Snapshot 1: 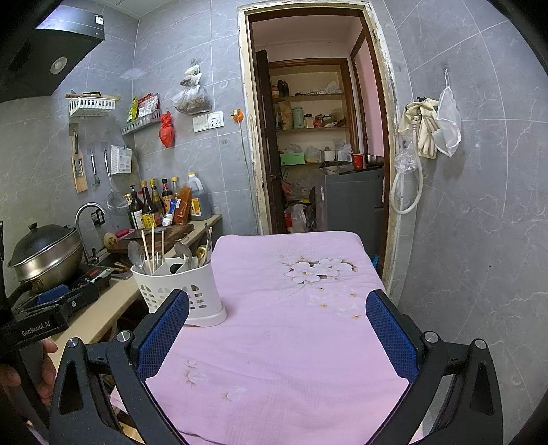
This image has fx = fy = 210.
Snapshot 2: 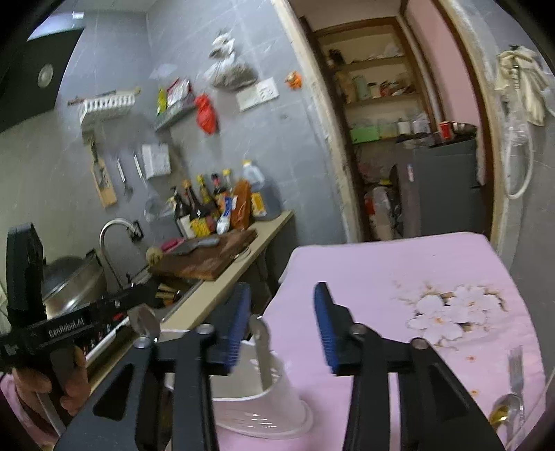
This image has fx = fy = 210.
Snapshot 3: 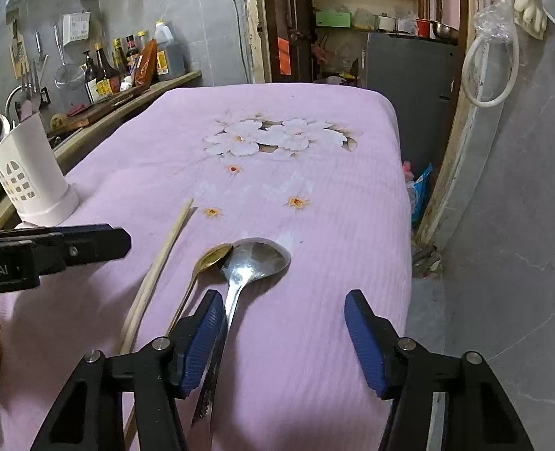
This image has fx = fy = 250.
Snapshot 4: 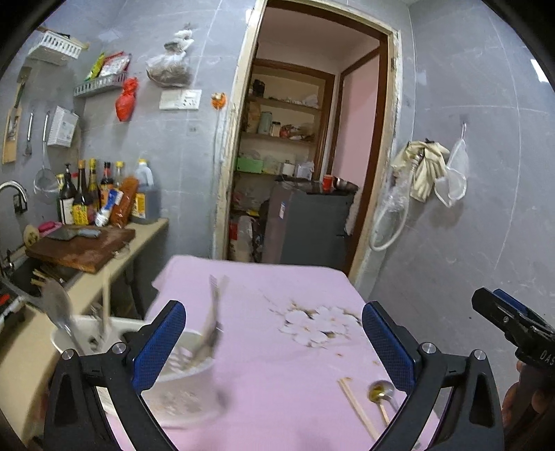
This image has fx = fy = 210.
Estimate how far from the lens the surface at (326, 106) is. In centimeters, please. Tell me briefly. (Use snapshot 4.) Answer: About 177.7 cm from the camera.
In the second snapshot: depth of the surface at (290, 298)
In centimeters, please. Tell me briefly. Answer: 39.4 cm or so.
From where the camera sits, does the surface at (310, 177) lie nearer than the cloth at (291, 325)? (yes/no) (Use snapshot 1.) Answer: No.
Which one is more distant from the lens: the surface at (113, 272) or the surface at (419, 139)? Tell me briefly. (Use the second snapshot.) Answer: I'd go with the surface at (419, 139).
